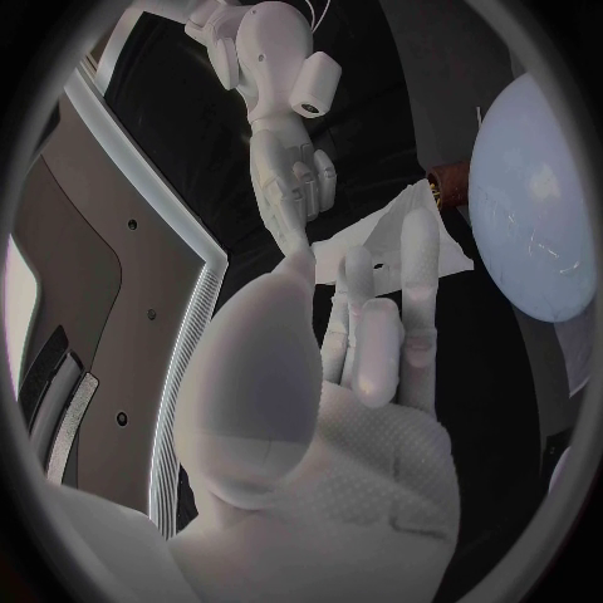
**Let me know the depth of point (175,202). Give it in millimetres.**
1074 millimetres

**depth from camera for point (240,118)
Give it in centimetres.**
73.9 centimetres

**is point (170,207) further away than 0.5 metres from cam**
yes

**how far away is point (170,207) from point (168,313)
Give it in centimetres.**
67.7 centimetres

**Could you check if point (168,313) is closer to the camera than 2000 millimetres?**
yes

